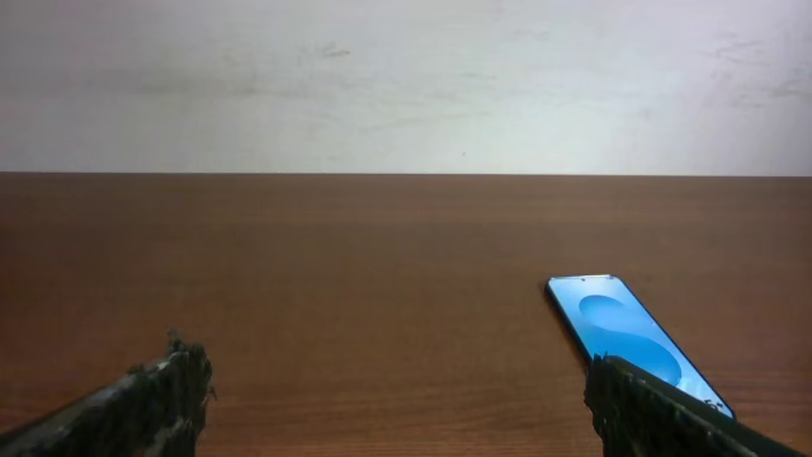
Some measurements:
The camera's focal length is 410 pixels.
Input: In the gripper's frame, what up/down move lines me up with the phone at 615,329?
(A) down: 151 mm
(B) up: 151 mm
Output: (A)
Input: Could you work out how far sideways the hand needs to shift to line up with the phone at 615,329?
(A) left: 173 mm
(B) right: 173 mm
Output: (B)
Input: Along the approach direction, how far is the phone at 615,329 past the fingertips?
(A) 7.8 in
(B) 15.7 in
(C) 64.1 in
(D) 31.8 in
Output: (A)
